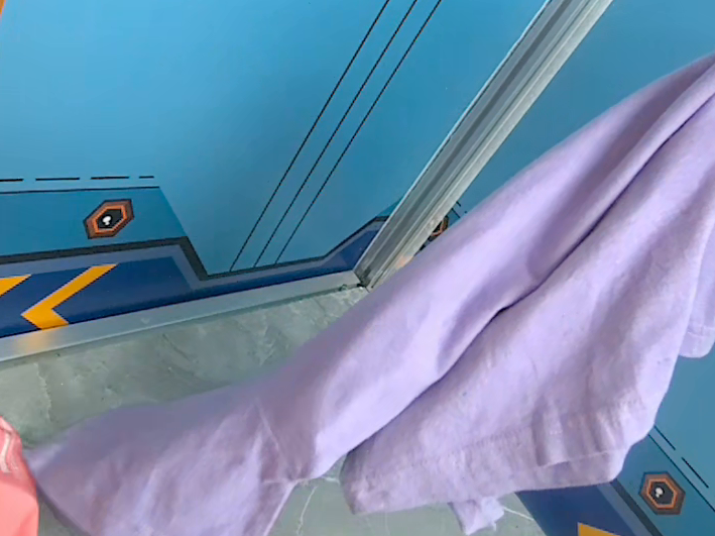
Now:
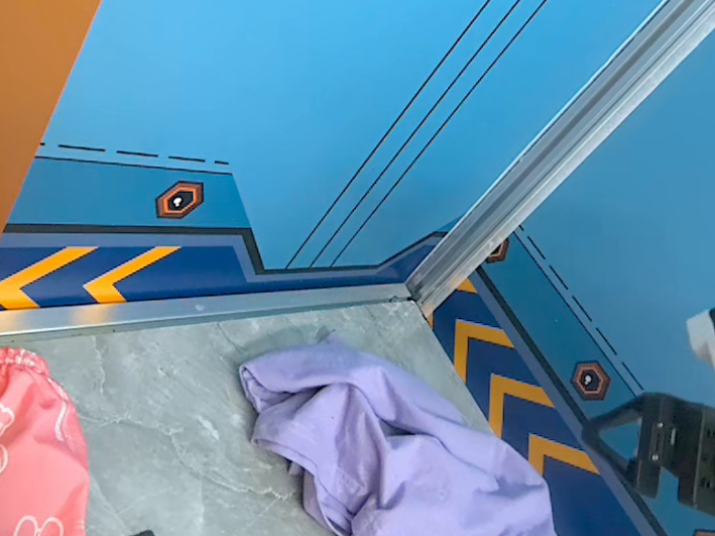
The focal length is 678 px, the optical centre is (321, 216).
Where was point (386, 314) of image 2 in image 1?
[336, 303]
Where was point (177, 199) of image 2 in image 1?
[106, 218]
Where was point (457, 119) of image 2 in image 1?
[381, 106]
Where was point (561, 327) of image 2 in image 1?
hidden
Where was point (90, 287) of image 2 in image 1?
[28, 314]
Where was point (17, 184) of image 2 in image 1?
out of view
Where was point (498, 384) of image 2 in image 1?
hidden
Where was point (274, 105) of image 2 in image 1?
[192, 114]
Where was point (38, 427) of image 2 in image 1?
out of view
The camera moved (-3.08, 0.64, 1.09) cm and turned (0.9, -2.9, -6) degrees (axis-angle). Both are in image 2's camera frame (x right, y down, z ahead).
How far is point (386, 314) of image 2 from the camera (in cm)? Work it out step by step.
Match in image 1: (336, 303)
Lens distortion: small
Without the rotation = (336, 303) rotated by (-0.9, 2.9, 6) degrees = (361, 317)
Shift in x = 361 - 386 = -25 px
Pixels from centre = 361 - 321 = 40 px
Depth = (focal length * move right - pixels from centre * move ahead) / shift = (678 * (-3.08) - 40 * 1.09) / (-25) = (-2088.24 - 43.6) / (-25) = -2131.84 / (-25) = 85.3 cm
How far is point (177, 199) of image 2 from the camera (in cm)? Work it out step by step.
Match in image 1: (106, 218)
Lens distortion: small
Without the rotation = (106, 218) rotated by (-0.9, 2.9, 6) degrees = (144, 208)
Shift in x = 144 - 177 = -33 px
Pixels from centre = 144 - 321 = -177 px
Depth = (focal length * move right - pixels from centre * move ahead) / shift = (678 * (-3.08) - (-177) * 1.09) / (-33) = (-2088.24 - (-192.93)) / (-33) = -1895.31 / (-33) = 57.4 cm
